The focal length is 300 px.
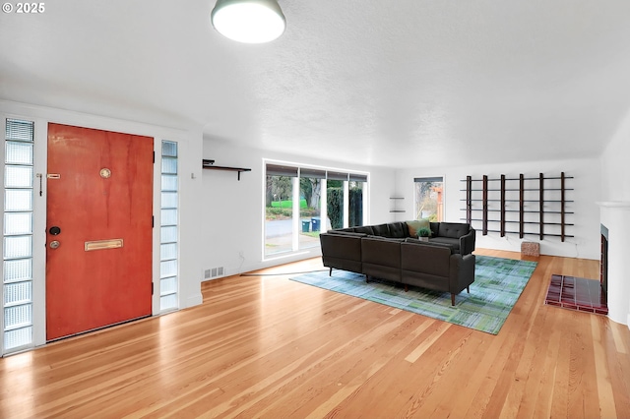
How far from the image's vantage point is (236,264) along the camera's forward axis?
5609 millimetres

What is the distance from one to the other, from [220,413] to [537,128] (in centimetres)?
479

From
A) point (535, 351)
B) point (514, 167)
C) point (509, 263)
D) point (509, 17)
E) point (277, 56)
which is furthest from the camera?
point (514, 167)

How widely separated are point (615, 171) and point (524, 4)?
4682mm

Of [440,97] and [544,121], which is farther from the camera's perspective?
[544,121]

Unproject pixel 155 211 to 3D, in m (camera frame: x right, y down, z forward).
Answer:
(-1.93, 0.03, 3.64)

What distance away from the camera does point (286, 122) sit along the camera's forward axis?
3.85 m

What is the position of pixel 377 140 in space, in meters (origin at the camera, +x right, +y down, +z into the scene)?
(1.01, -1.12, 4.86)

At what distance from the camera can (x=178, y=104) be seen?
3.15 meters

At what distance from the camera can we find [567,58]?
6.63 ft

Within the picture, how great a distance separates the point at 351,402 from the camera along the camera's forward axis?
2.11 meters

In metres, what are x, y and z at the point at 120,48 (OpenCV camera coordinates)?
(-1.26, -1.04, 1.95)

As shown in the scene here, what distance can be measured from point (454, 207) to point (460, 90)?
6911 millimetres

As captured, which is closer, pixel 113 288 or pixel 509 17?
pixel 509 17

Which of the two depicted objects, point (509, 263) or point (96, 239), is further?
point (509, 263)

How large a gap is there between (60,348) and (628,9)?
15.6 ft

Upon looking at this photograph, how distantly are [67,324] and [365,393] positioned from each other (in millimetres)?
2991

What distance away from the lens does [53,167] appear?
296 cm

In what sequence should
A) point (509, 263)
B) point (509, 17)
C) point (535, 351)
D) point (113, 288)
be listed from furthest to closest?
point (509, 263), point (113, 288), point (535, 351), point (509, 17)

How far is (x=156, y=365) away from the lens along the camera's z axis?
101 inches

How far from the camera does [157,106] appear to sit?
10.5 ft

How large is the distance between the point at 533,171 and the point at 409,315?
6.29 m

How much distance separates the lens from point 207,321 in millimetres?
3496
